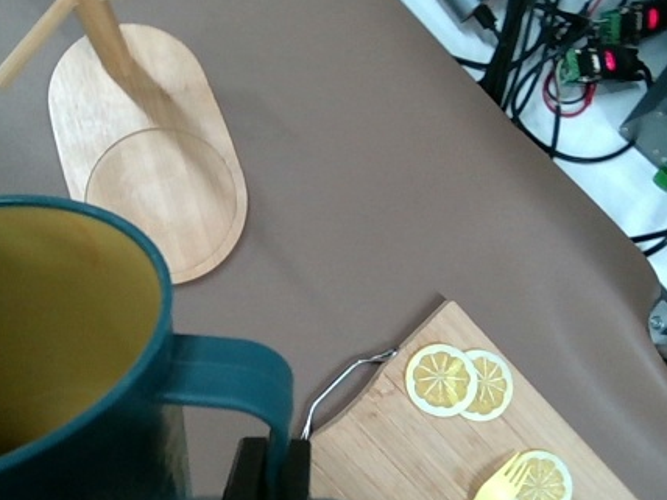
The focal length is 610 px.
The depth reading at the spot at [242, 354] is 13.5 cm.
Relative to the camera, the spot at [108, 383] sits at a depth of 18.0 cm.
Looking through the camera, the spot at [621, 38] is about 56.5 cm away.
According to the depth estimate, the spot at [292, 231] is 50.8 cm from the camera.
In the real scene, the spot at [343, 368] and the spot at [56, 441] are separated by 41.0 cm, point to point.
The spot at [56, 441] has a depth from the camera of 10.0 cm.
